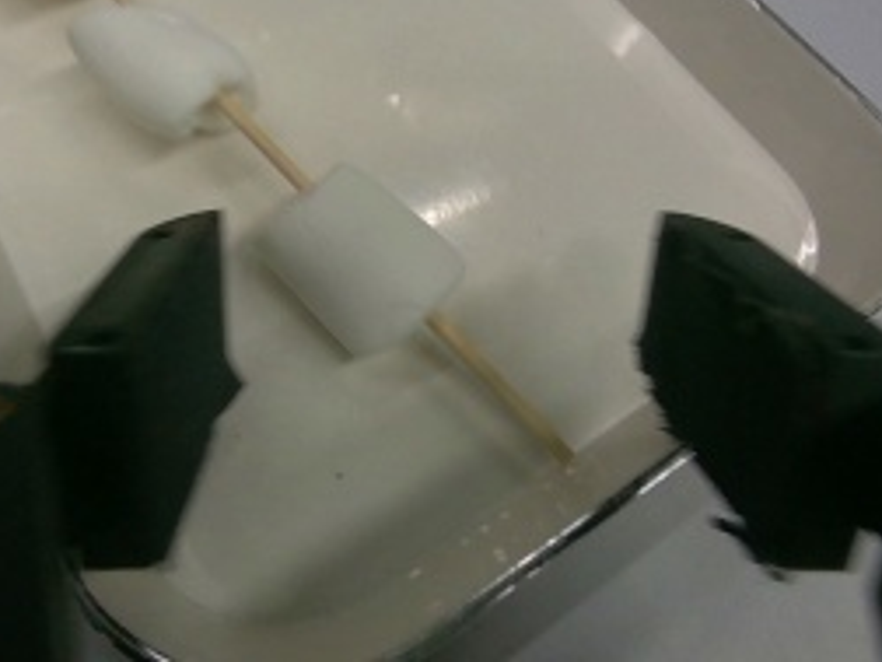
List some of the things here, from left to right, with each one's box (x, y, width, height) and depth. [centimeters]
1. white marshmallow: [70, 4, 186, 136], 12.2 cm
2. white marshmallow: [256, 165, 210, 192], 11.3 cm

